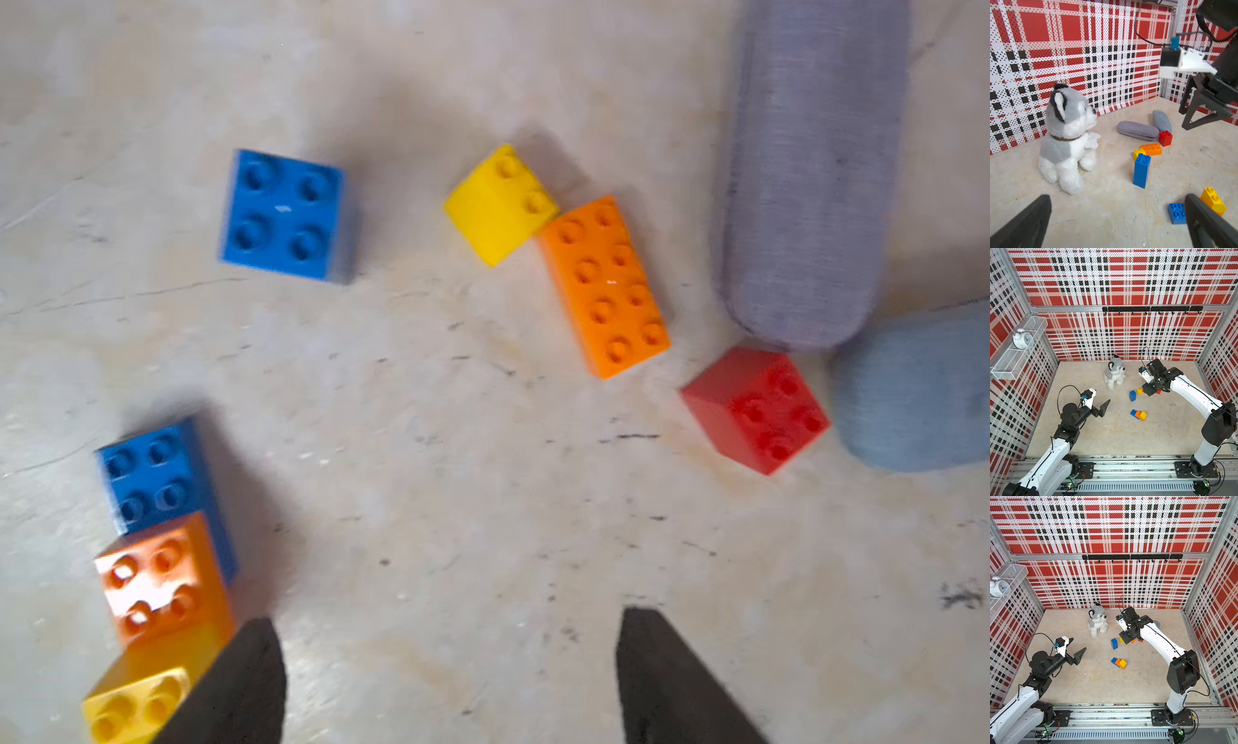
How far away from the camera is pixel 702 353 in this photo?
283mm

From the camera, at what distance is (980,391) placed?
267 mm

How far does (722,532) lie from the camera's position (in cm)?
29.2

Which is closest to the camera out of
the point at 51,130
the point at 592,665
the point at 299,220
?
the point at 299,220

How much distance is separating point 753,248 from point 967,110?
0.145 m

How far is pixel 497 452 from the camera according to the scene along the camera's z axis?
27.2 centimetres

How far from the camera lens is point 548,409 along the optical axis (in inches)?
10.78

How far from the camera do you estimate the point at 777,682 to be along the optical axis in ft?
0.992

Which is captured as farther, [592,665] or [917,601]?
[917,601]

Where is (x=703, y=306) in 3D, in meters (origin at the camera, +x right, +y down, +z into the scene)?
(0.092, -0.029, 0.281)

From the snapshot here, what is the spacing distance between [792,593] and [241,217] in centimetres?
27.7

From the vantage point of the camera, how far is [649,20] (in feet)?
0.874

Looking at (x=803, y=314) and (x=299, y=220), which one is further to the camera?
(x=803, y=314)

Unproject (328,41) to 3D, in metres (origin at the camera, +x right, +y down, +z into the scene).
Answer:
(-0.070, -0.130, 0.244)

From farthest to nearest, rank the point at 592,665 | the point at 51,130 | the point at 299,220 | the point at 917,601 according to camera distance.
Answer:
the point at 917,601, the point at 592,665, the point at 51,130, the point at 299,220

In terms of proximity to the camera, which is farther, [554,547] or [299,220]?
[554,547]

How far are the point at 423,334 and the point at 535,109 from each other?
0.102 m

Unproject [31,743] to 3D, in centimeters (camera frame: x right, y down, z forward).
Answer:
(-19.2, 14.1, 25.1)

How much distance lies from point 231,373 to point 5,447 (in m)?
0.095

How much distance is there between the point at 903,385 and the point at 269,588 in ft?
0.886

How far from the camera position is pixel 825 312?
253 millimetres

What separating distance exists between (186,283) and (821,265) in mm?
255

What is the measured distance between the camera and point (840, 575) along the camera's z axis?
0.993ft
